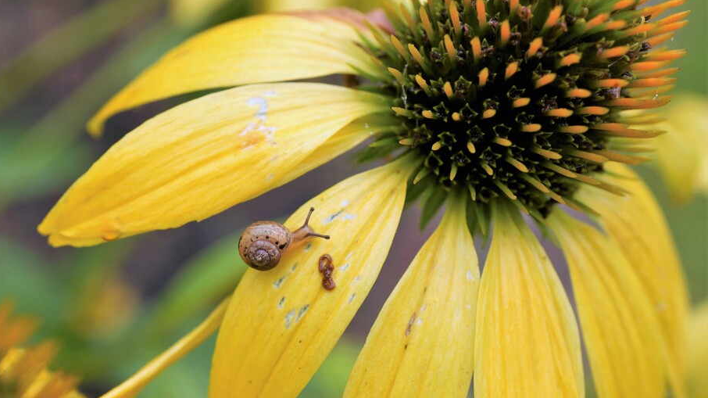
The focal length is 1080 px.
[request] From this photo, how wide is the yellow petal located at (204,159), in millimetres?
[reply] About 12 millimetres
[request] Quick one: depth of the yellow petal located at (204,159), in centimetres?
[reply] About 11.7 centimetres
